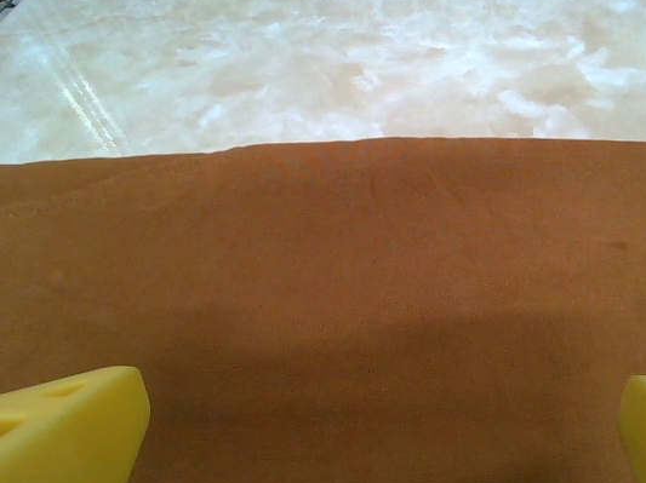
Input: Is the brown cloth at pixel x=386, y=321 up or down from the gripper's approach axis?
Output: Down.
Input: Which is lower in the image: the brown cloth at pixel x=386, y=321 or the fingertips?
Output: The fingertips.
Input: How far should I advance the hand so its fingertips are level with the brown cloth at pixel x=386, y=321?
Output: 0.06m.
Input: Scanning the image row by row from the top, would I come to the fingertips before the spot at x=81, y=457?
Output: Yes.
